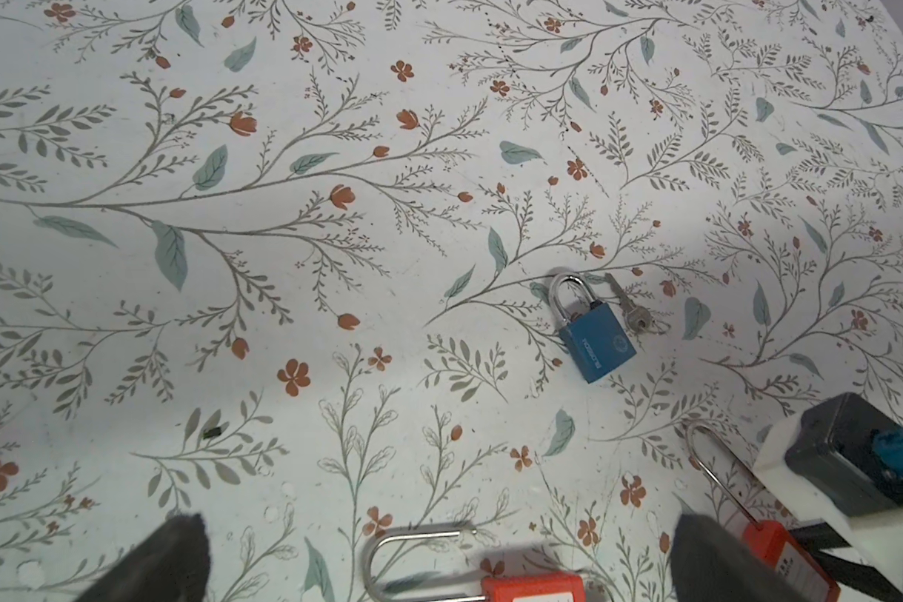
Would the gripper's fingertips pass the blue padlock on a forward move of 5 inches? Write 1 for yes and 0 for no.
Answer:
0
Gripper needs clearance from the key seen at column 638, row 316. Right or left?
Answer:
left
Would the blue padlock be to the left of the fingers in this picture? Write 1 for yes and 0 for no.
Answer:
0
